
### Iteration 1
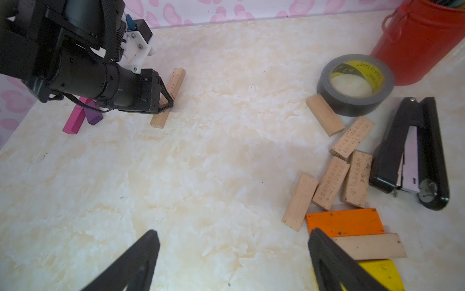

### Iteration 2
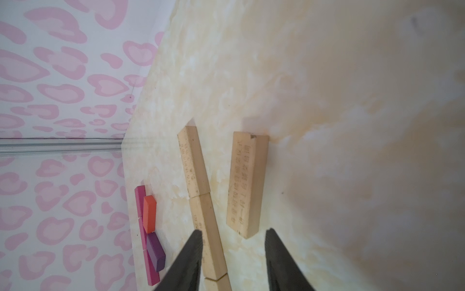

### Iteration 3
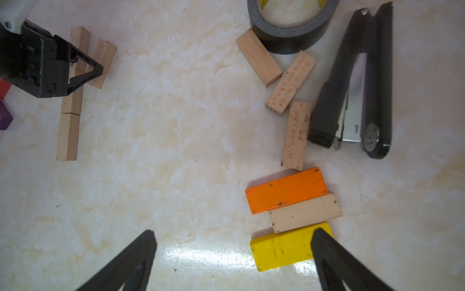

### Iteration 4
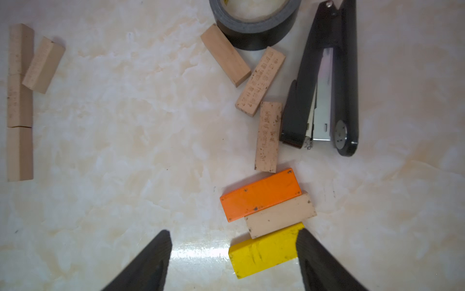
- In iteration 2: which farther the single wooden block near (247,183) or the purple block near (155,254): purple block
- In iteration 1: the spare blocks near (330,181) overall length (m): 0.076
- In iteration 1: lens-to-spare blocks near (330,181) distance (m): 0.242
